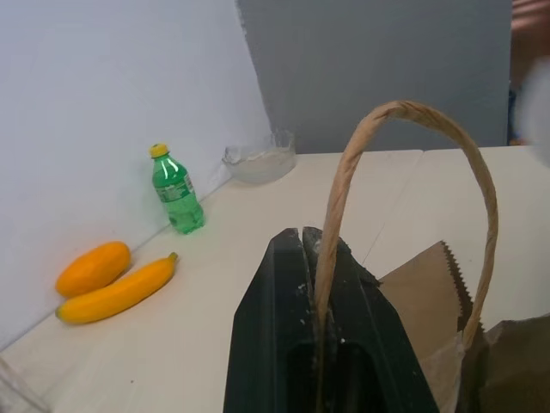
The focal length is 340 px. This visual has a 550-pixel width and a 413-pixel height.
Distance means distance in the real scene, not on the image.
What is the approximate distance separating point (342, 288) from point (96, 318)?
18.69 inches

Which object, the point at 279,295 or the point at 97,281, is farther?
the point at 97,281

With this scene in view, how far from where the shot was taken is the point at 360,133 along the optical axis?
65mm

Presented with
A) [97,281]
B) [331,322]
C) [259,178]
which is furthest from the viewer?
[259,178]

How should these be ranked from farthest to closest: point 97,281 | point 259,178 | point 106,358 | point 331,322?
point 259,178 → point 97,281 → point 106,358 → point 331,322

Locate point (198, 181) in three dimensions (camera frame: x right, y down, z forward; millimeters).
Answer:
(-159, -57, 716)

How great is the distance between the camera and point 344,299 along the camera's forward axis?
2.45 inches

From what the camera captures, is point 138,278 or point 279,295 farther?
point 138,278

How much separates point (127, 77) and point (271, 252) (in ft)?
1.969

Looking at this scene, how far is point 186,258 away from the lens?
21.01 inches

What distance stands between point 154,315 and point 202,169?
36.2cm

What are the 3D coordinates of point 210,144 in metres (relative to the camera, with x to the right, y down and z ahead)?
(-0.138, -0.139, 0.734)

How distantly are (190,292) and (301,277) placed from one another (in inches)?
16.35

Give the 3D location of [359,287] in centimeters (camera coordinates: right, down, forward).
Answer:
(1.7, 1.6, 6.6)

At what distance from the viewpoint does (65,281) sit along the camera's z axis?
48.9 cm

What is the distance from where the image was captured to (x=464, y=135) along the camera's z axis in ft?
0.273

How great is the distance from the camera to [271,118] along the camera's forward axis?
871 millimetres

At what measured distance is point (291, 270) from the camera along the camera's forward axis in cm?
6.8

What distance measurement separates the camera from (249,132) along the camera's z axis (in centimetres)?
82.5

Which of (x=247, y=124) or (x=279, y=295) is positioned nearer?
(x=279, y=295)

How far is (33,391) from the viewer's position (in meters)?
0.369

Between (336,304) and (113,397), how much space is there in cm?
36.6

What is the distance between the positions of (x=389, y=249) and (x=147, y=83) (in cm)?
49.3
